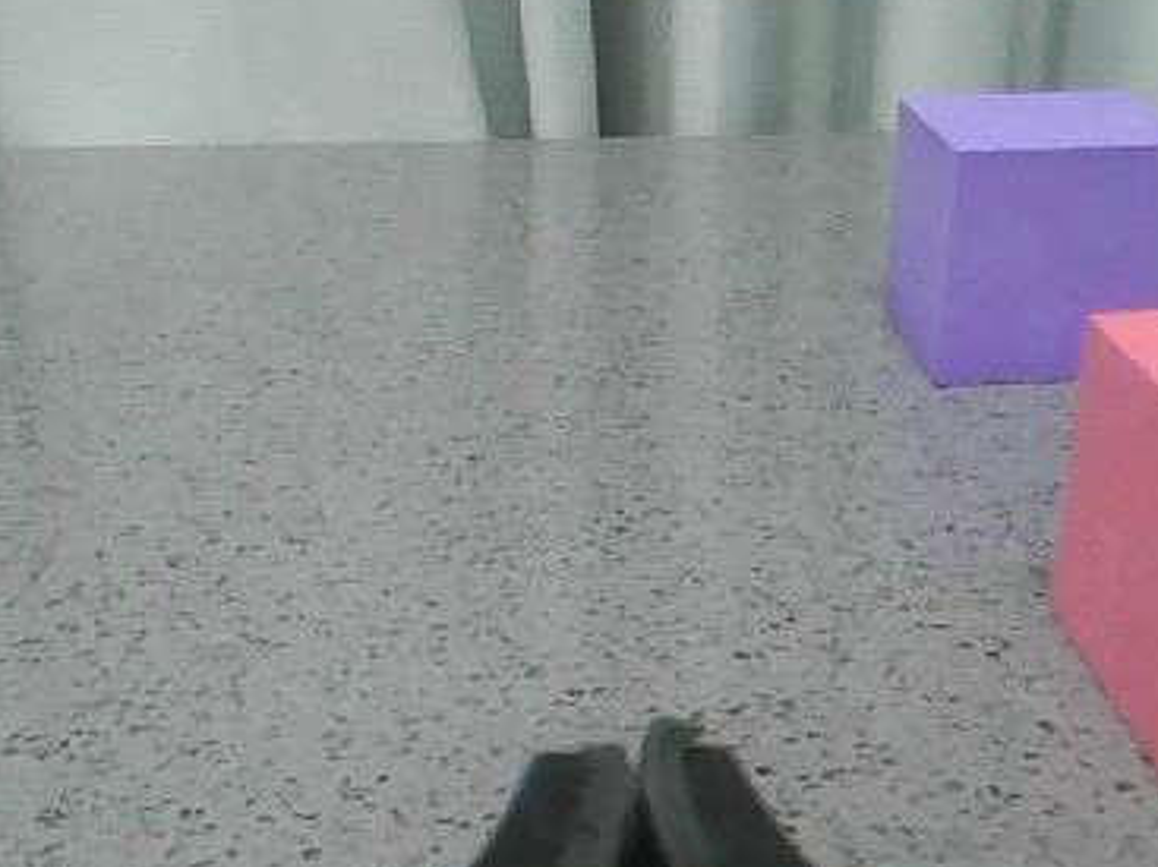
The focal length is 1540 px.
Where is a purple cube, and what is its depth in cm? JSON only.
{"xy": [1049, 206], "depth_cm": 36.9}
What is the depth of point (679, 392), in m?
0.388
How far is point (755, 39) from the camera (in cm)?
63.8
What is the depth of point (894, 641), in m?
0.281
